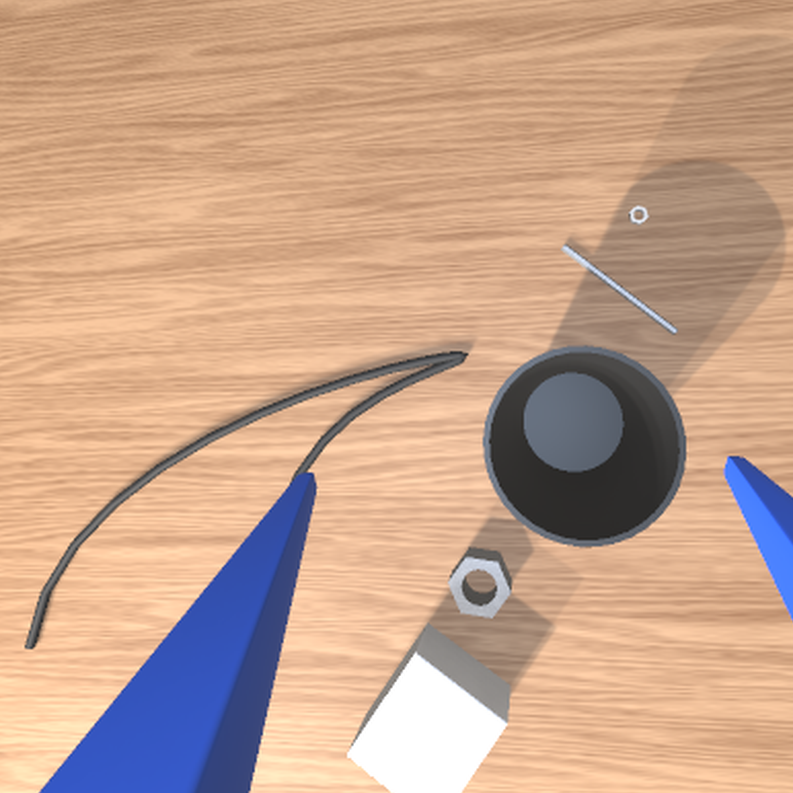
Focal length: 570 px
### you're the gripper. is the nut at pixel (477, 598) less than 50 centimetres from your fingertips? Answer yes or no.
Yes.

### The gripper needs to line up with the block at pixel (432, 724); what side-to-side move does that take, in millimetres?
28 millimetres to the left.

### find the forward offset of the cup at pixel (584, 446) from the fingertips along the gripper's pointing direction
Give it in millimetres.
~164 millimetres.

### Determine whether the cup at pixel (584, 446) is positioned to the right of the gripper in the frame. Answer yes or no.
Yes.

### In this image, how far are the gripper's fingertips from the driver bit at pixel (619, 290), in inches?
~9 inches.

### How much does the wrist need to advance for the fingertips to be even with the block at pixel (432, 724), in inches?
~3 inches.

